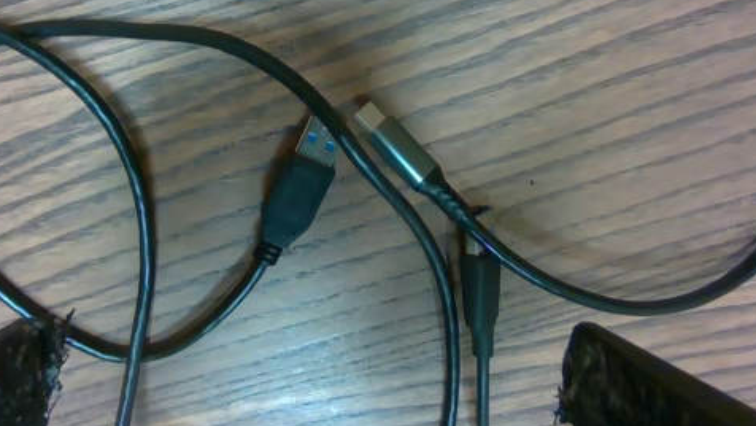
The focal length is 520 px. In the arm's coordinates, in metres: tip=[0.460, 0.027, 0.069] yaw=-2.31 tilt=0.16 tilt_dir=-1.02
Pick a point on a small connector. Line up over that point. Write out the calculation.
Small connector: at (305, 178)
Where the gripper would land: (307, 217)
Offset right in the picture ≈ 0.000 m
Offset up in the picture ≈ 0.012 m
Picture right, in the arm's axes = (cos(yaw), sin(yaw)) = (cos(-2.31), sin(-2.31)) = (-0.674, -0.739)
Picture up, in the arm's axes = (-sin(yaw), cos(yaw)) = (0.739, -0.674)
Move = offset right × picture right + offset up × picture up = 0.000 × (-0.674, -0.739) + 0.012 × (0.739, -0.674) = (0.009, -0.008) m
Target = tip + move = (0.460, 0.027) + (0.009, -0.008) = (0.469, 0.019) m
Distance to move = √(0.009² + (-0.008)²) = 0.012 m
Lined up to begin with (within 0.02 m)? 0.012 < 0.02, so yes
